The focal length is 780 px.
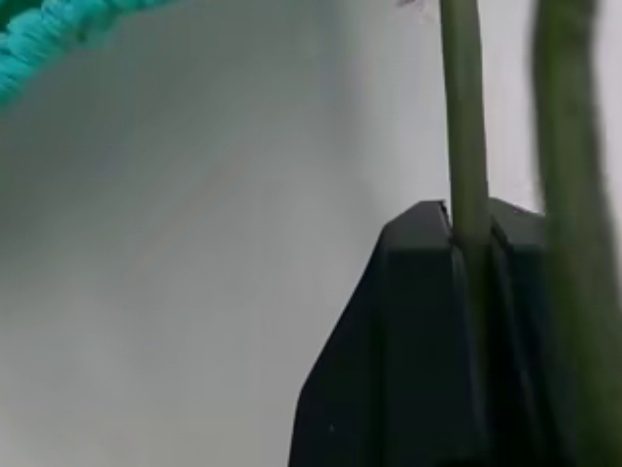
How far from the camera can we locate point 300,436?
6.5cm

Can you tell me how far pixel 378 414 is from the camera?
65mm

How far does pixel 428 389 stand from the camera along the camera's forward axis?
6.3 cm

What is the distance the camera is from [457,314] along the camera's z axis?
0.07m

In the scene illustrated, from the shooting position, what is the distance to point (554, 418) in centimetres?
6.3

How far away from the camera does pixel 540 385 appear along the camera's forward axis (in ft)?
0.21

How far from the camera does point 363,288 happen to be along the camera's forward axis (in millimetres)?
75

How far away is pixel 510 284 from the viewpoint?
7.2 cm
